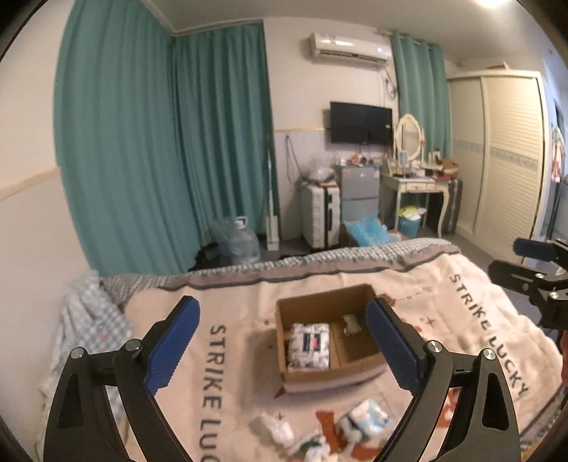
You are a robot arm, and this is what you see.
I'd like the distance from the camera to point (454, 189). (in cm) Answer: 193.3 cm
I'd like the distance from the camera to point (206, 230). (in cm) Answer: 227.4 cm
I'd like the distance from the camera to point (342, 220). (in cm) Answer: 197.2 cm
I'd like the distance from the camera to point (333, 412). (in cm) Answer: 30.6 cm
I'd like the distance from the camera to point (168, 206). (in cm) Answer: 154.2 cm
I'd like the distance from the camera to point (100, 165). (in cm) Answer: 75.1 cm
